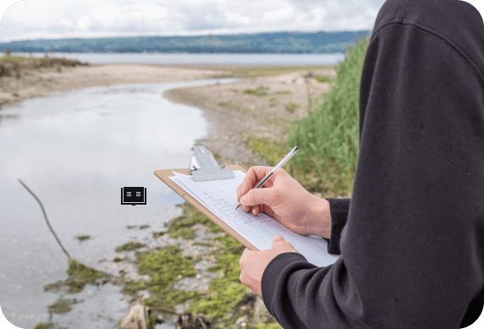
the pen at pixel (275, 169) distance to camera (meters): 0.750
the wooden clipboard at pixel (198, 205) distance to camera (meters): 0.773
